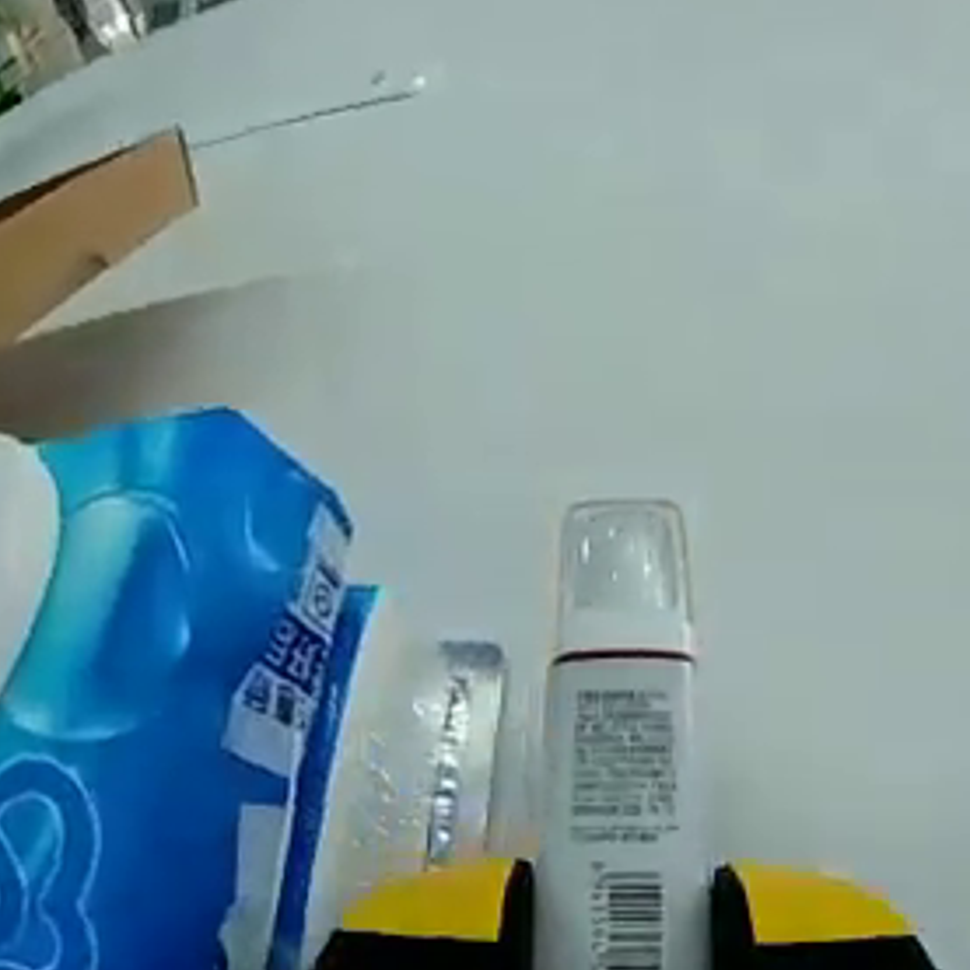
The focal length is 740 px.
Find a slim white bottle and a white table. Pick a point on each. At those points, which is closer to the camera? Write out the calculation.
Slim white bottle: pixel (621, 803), depth ≈ 10.4 cm
White table: pixel (926, 278), depth ≈ 25.2 cm
Depths: 10.4 < 25.2
Closer to the camera: slim white bottle
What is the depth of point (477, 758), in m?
0.175
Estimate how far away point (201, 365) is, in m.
0.281
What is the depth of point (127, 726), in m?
0.075
